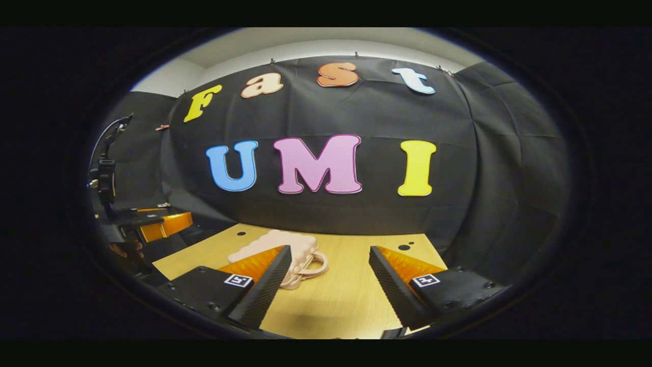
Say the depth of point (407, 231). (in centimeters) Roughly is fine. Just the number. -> 67
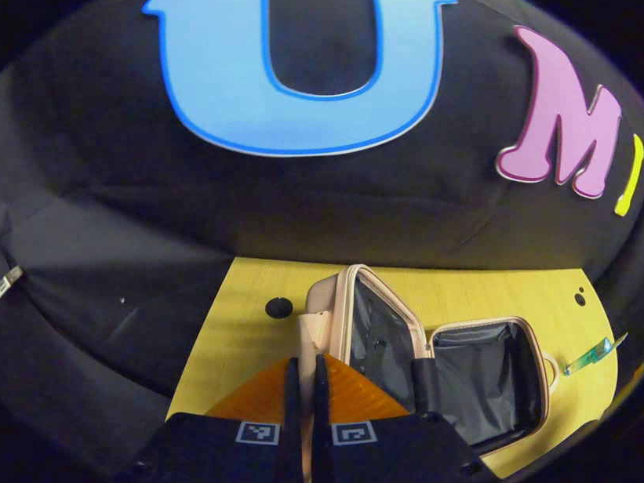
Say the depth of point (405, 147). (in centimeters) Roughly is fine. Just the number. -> 26
